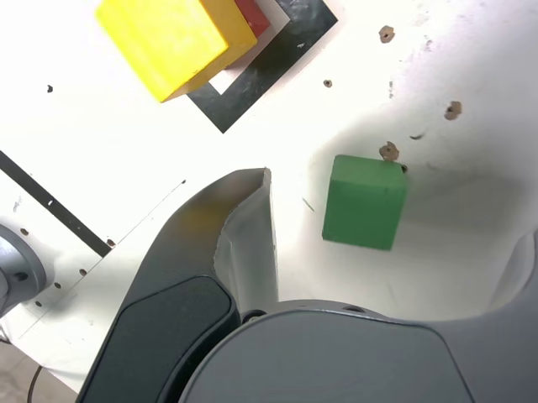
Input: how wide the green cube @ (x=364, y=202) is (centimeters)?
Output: 3.9 cm
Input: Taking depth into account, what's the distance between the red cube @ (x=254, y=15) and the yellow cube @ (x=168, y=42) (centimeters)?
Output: It's about 8.2 cm.
